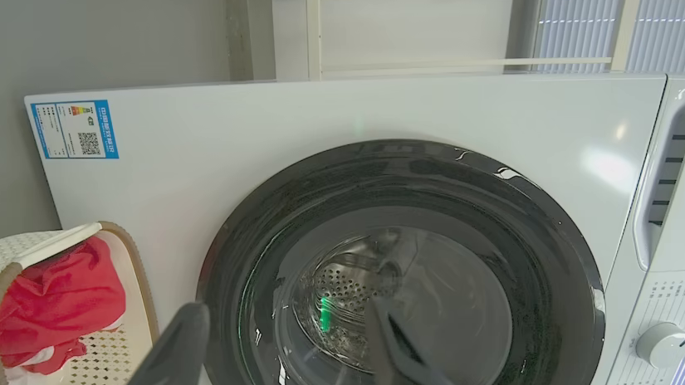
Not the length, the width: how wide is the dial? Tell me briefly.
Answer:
In reality, the dial is 0.050 metres wide.
